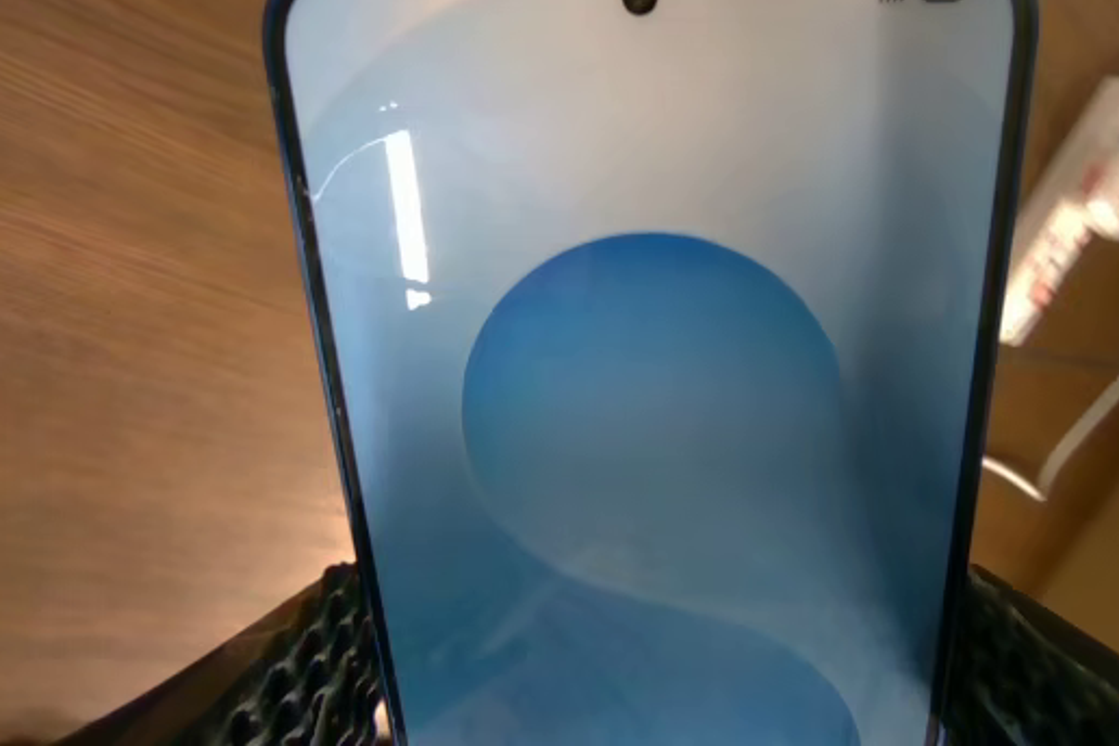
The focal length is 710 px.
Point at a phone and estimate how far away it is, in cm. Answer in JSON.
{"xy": [653, 170], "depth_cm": 7.3}
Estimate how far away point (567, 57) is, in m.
0.069
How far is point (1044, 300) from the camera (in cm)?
55.3
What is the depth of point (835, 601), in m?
0.087
